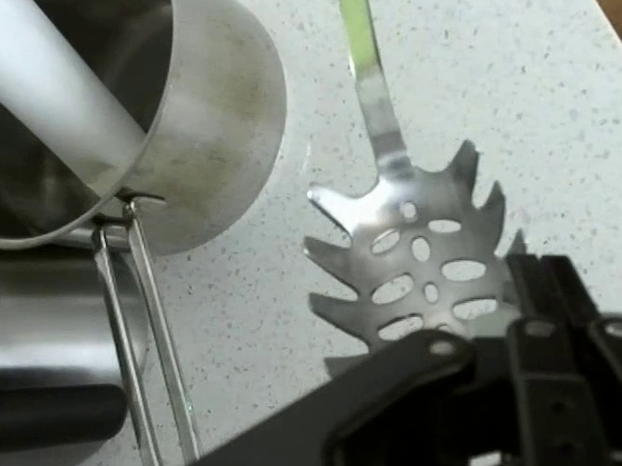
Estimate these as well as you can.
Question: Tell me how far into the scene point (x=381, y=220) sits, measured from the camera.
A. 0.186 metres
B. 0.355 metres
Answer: A

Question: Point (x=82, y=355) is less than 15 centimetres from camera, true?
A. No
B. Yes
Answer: A

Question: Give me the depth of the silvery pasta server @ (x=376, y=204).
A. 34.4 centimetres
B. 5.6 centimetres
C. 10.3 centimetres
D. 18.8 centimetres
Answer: D

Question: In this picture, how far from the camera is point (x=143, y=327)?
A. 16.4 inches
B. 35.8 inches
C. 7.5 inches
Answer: A

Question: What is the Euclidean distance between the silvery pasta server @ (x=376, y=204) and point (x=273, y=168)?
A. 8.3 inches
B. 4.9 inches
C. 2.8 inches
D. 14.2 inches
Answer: A

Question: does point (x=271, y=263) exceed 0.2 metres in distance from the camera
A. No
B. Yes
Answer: B

